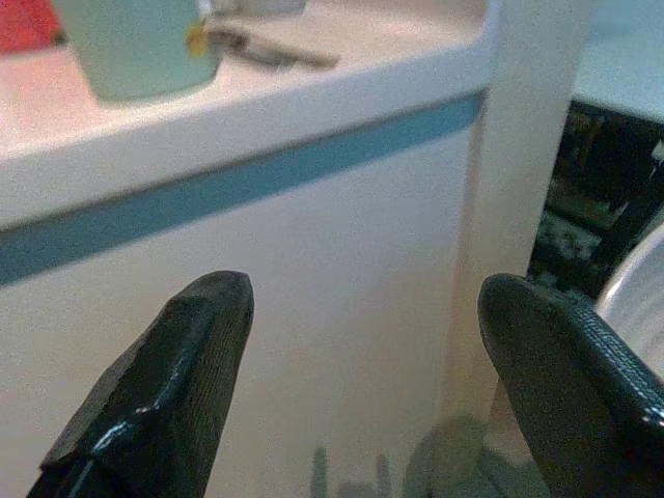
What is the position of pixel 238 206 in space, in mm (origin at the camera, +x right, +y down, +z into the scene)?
(-69, -28, 299)

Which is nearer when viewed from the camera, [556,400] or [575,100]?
[556,400]

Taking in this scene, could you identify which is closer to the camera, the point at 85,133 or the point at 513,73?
the point at 85,133

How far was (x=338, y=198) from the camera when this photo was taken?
0.34 metres

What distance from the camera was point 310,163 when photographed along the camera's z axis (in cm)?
30.9

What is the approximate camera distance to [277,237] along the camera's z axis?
12.95 inches

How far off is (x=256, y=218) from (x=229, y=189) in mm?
32

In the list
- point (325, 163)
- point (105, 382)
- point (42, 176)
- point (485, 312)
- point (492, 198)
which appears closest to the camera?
point (105, 382)

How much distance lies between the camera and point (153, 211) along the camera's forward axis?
27.1 centimetres

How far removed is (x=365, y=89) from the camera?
285 millimetres

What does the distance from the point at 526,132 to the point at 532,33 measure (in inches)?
3.55

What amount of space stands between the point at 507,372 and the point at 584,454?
27mm

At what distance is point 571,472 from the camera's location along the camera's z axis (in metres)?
0.07

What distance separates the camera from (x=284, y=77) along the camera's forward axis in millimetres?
267

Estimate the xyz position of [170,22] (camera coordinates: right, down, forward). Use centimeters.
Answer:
(-9.8, -13.2, 24.8)

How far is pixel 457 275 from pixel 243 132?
1.003 ft

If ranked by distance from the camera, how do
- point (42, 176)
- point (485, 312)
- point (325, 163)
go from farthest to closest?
point (325, 163)
point (42, 176)
point (485, 312)

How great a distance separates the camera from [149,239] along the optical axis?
28.0 cm

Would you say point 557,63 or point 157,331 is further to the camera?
point 557,63

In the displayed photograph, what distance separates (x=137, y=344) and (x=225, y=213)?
0.24 m

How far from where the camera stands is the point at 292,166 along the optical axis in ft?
0.99

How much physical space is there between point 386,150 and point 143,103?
0.18 metres

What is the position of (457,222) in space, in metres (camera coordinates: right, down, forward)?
(0.122, -0.025, 0.427)
